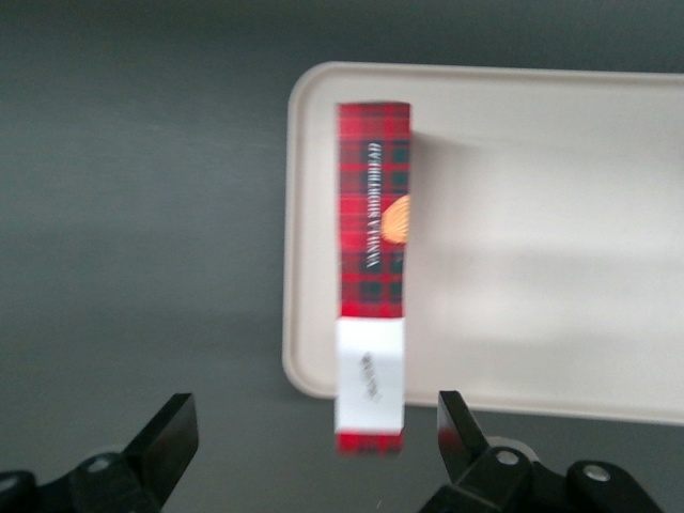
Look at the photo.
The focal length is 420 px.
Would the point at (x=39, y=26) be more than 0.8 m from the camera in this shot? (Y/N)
N.
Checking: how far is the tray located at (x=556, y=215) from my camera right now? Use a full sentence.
The tray located at (x=556, y=215) has a depth from the camera of 0.323 m.
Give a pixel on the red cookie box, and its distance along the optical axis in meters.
(x=373, y=258), 0.237 m
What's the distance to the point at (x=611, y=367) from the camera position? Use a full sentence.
The camera is separated from the point at (x=611, y=367) by 0.339 m.
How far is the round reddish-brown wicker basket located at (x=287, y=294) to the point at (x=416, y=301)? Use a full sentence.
I can't spot any round reddish-brown wicker basket.
